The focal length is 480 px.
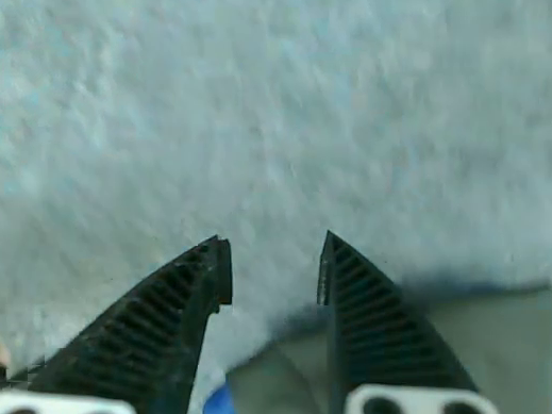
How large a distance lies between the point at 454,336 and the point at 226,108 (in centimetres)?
14.4

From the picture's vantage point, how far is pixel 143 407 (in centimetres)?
8.0

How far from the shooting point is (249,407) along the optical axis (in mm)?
231

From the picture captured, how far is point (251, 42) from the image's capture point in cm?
18.8

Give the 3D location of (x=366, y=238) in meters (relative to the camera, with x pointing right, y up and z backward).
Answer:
(0.043, -0.015, -0.234)

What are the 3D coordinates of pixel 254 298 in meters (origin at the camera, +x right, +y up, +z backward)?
(-0.011, -0.046, -0.243)

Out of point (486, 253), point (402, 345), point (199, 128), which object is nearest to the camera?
point (402, 345)

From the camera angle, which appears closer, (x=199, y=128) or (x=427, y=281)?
(x=199, y=128)

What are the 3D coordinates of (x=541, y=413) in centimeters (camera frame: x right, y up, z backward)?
(12.1, -9.4, -22.8)

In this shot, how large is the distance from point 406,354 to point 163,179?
0.145 meters

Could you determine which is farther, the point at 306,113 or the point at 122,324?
the point at 306,113

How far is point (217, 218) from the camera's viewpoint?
0.221 m

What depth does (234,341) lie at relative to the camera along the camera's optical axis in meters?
0.253

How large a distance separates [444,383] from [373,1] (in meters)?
0.148

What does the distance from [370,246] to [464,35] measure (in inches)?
3.99

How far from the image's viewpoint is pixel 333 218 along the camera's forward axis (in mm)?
227

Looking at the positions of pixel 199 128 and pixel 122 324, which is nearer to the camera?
pixel 122 324

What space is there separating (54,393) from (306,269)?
6.61 inches

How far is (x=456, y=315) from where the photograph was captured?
228 millimetres

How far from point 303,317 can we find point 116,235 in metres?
0.102

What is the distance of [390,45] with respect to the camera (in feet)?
0.633

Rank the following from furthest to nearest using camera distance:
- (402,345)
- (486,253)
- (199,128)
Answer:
(486,253) → (199,128) → (402,345)

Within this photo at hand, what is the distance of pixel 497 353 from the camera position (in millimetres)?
224
